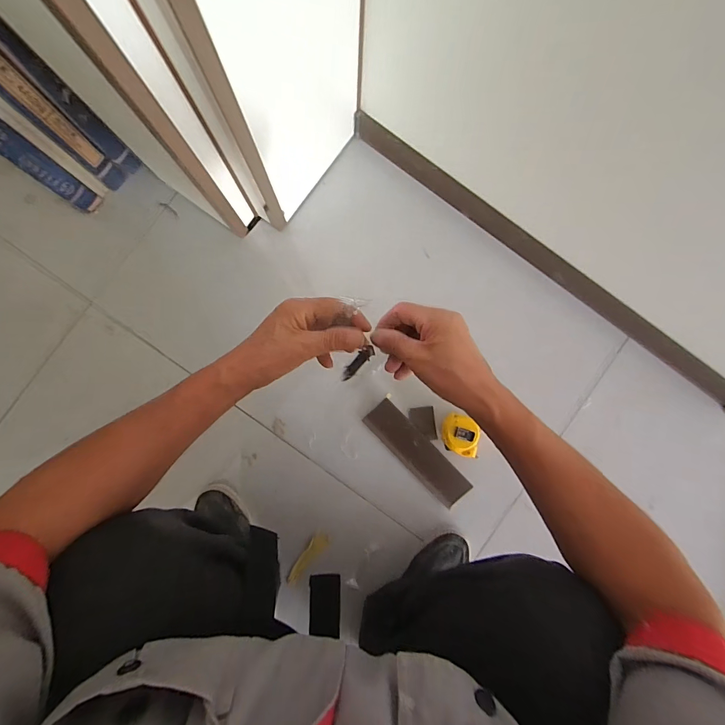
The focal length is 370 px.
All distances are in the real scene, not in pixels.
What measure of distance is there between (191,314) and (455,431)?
0.502 metres

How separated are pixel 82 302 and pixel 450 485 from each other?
0.716 metres

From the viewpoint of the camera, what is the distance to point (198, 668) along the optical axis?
219mm

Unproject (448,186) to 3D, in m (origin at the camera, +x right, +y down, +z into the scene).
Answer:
(0.151, -0.310, 0.650)

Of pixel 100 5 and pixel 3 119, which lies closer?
pixel 100 5

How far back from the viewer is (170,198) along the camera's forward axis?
651mm

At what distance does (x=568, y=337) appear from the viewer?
65.2cm

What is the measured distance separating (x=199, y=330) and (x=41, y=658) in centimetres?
50.8

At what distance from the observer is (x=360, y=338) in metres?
0.358

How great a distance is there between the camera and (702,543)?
0.774 metres

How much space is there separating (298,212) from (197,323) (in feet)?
0.878

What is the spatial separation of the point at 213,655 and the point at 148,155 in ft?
2.250

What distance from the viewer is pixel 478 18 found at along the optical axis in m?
0.504

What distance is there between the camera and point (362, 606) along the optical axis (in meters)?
0.610

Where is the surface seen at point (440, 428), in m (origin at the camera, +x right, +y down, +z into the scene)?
(0.137, 0.116, 0.646)

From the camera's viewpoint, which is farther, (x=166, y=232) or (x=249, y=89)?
(x=166, y=232)

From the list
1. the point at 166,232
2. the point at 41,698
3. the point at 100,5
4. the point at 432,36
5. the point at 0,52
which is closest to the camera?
the point at 41,698

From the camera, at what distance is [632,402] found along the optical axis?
26.67 inches

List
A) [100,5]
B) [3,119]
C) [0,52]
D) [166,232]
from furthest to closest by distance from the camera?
[166,232]
[3,119]
[0,52]
[100,5]

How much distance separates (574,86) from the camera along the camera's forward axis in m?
0.522

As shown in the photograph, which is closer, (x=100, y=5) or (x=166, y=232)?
(x=100, y=5)

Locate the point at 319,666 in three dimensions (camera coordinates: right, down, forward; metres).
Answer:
(-0.030, 0.209, 0.253)

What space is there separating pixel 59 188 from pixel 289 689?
716 millimetres
